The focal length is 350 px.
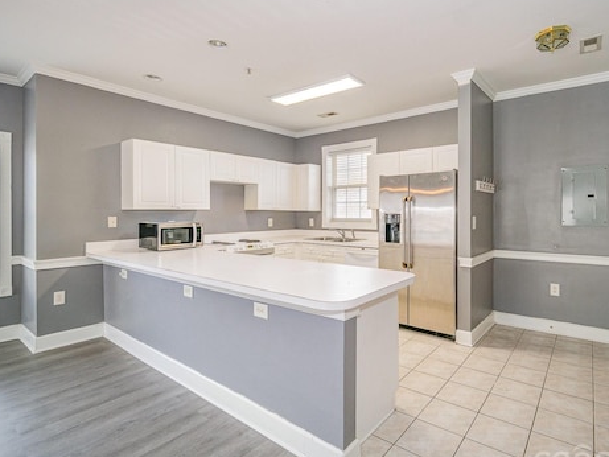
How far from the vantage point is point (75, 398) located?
109 inches

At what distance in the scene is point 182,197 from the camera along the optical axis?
4.29 m

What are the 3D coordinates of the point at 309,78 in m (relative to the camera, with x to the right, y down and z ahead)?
(0.07, -1.51, 3.47)

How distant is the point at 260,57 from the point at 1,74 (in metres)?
2.62

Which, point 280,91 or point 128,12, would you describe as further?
point 280,91

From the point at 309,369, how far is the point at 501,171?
3.25 m

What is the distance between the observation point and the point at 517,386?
2.54m

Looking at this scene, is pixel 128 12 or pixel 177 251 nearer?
pixel 128 12

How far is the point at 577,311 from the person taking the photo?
3.35 metres

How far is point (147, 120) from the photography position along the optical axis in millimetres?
4249

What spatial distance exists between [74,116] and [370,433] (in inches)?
154

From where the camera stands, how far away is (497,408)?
2.28 metres

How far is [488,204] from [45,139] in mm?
4525

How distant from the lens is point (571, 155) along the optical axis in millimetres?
3310

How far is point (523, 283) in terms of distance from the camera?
12.1ft

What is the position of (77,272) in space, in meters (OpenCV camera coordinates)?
(-2.25, 0.43, 3.86)

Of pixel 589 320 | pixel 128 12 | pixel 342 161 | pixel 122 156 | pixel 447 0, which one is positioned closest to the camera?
pixel 447 0

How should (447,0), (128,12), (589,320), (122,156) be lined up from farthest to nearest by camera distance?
1. (122,156)
2. (589,320)
3. (128,12)
4. (447,0)

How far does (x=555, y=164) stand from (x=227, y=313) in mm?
3540

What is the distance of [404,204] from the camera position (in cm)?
376

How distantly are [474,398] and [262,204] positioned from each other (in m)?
3.62

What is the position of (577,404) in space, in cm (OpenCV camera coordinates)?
(188, 121, 224)

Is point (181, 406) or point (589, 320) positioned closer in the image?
point (181, 406)
